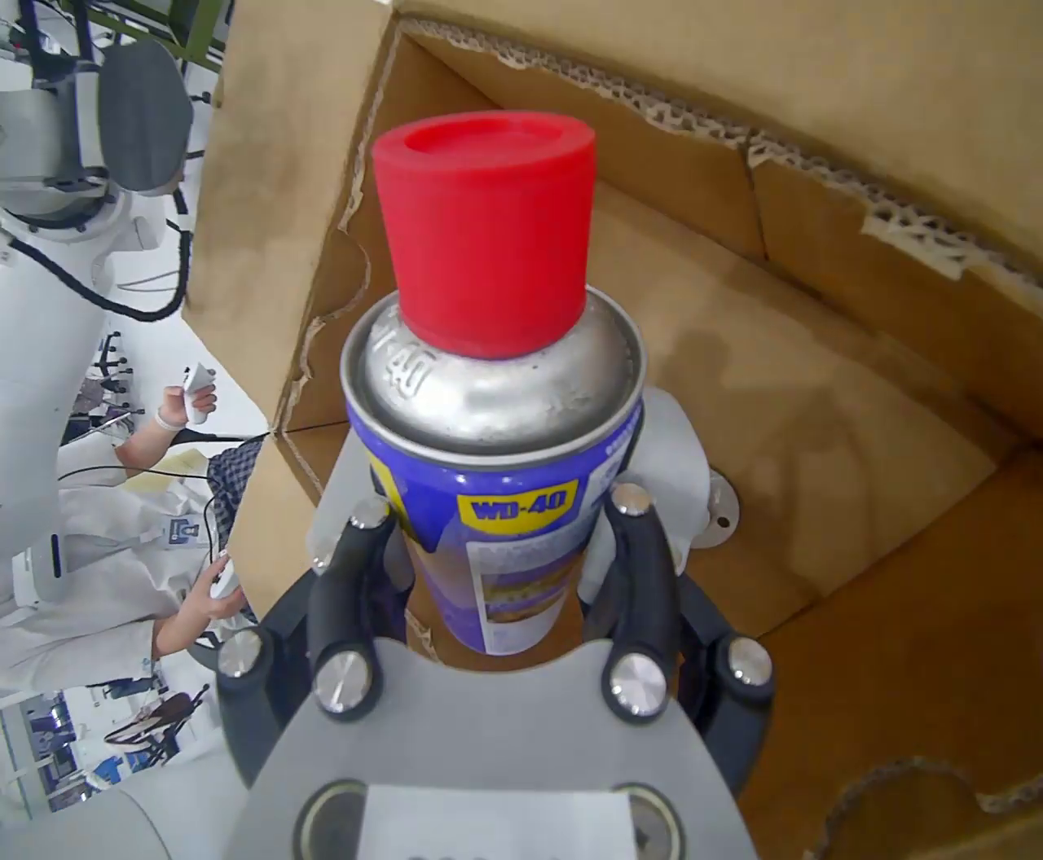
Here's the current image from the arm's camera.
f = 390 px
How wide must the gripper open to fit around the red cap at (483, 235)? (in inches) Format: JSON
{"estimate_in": 1.3}
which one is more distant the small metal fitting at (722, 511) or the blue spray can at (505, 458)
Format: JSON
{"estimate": "small metal fitting"}
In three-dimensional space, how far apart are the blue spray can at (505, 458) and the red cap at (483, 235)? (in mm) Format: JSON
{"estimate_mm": 35}
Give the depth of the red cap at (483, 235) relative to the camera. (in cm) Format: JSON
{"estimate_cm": 5.5}
